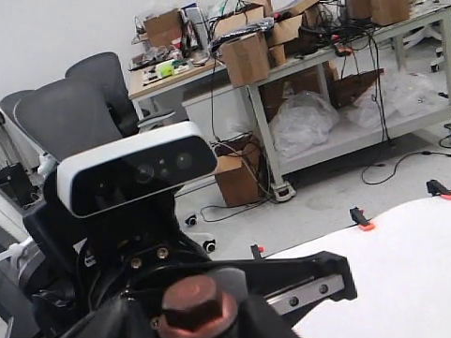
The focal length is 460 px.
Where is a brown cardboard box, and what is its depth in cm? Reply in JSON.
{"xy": [163, 28], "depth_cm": 342.4}
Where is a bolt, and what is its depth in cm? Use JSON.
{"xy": [161, 253], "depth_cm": 19.7}
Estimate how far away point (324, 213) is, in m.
2.122
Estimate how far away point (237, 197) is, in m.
2.392
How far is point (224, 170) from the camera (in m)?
2.278
